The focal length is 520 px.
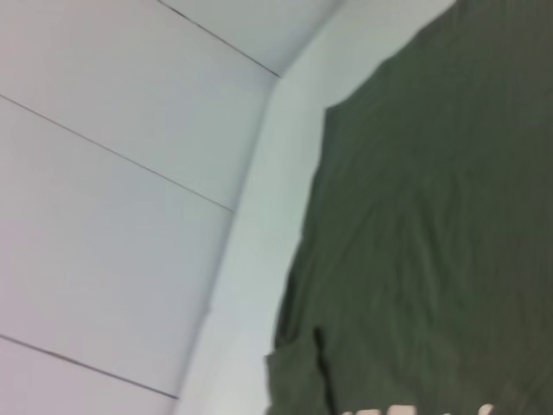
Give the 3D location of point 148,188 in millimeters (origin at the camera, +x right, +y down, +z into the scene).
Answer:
(-258, -39, 1017)

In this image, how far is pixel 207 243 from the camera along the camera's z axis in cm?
104.4

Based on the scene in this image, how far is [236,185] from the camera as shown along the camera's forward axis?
112.1 centimetres

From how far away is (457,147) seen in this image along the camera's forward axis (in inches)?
18.66

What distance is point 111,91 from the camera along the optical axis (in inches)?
41.08

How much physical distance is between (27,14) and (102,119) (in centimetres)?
24.2

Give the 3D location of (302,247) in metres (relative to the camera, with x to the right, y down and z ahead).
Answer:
(0.028, 0.050, 0.672)

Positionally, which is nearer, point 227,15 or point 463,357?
point 463,357

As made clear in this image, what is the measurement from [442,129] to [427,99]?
2.47 inches

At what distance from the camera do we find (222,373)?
2.454ft

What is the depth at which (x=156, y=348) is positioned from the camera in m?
0.928

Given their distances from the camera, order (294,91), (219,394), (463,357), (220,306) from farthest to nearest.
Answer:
(294,91), (220,306), (219,394), (463,357)

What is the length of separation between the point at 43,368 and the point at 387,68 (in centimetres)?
68.8

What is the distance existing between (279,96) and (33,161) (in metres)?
0.499

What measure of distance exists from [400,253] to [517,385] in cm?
17.9

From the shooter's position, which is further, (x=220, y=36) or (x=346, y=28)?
(x=220, y=36)

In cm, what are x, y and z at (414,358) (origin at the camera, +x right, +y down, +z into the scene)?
(10.3, 11.5, 40.7)

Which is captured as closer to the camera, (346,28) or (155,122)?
(346,28)

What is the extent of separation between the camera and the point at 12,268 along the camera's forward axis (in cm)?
85.6

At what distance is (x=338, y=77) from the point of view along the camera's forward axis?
842mm

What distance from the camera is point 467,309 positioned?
1.242 feet

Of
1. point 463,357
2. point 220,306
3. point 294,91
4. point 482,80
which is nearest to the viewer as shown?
point 463,357

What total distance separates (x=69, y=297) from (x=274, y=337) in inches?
17.43
